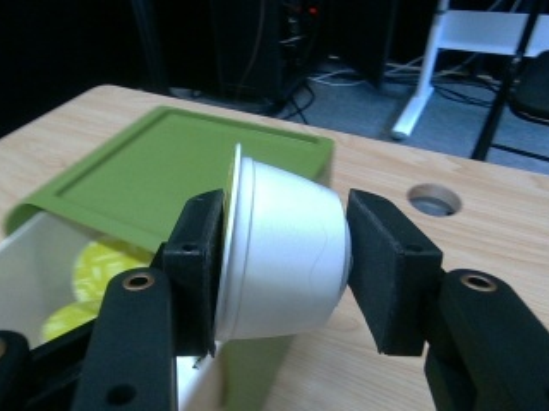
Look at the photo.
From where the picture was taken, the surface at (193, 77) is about 156.6 cm away.
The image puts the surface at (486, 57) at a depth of 183.9 cm.
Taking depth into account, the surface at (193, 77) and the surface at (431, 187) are 138.1 cm apart.
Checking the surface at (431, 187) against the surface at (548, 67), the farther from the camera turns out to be the surface at (548, 67).
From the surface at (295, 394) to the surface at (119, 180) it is 17.4 cm.
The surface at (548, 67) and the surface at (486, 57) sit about 96.2 cm from each other.
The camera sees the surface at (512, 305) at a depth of 6.4 cm.
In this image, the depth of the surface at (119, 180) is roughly 21.0 cm.
